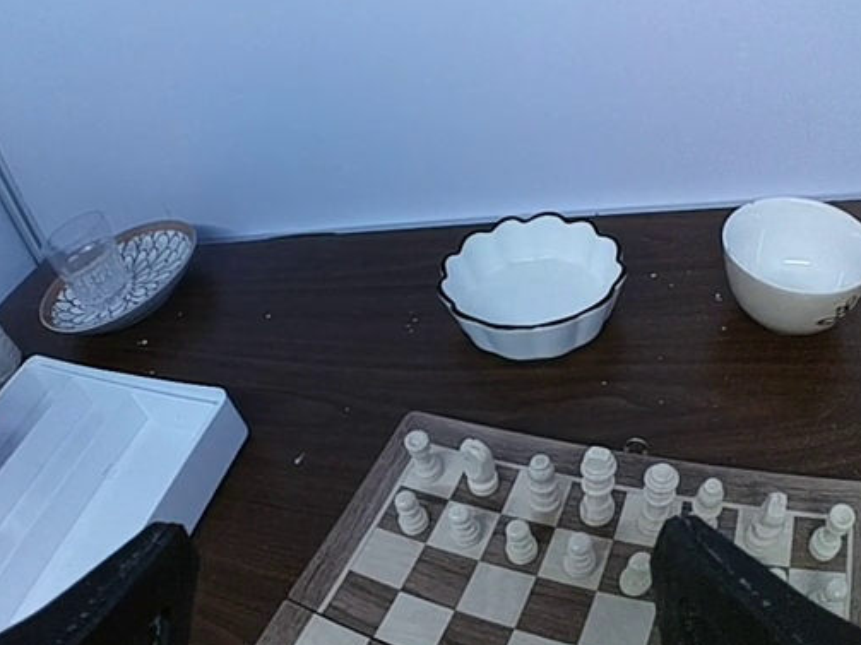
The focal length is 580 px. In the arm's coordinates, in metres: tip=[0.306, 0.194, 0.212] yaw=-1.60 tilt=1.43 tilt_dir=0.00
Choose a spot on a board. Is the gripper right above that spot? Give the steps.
Board: pixel (382, 597)
Where the gripper would land: below the picture
Offset right in the picture ≈ -0.064 m
Offset up in the picture ≈ 0.075 m
Picture right, in the arm's axes = (cos(yaw), sin(yaw)) = (cos(-1.60), sin(-1.60)) = (-0.029, -1.000)
Picture up, in the arm's axes = (-sin(yaw), cos(yaw)) = (1.000, -0.029)
Move = offset right × picture right + offset up × picture up = -0.064 × (-0.029, -1.000) + 0.075 × (1.000, -0.029) = (0.077, 0.062) m
New position = tip + move = (0.306, 0.194) + (0.077, 0.062) = (0.383, 0.256) m
Distance to move = √(0.077² + 0.062²) = 0.099 m
Lined up (within 0.02 m)? 0.099 ≥ 0.02, so no
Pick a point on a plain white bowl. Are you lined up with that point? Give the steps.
Plain white bowl: pixel (531, 286)
Where the gripper would land: below the picture
Offset right in the picture ≈ 0.044 m
Offset up in the picture ≈ 0.327 m
Picture right, in the arm's axes = (cos(yaw), sin(yaw)) = (cos(-1.60), sin(-1.60)) = (-0.029, -1.000)
Picture up, in the arm's axes = (-sin(yaw), cos(yaw)) = (1.000, -0.029)
Move = offset right × picture right + offset up × picture up = 0.044 × (-0.029, -1.000) + 0.327 × (1.000, -0.029) = (0.326, -0.053) m
New position = tip + move = (0.306, 0.194) + (0.326, -0.053) = (0.632, 0.141) m
Distance to move = √(0.326² + (-0.053)²) = 0.330 m
Lined up (within 0.02 m)? 0.330 ≥ 0.02, so no
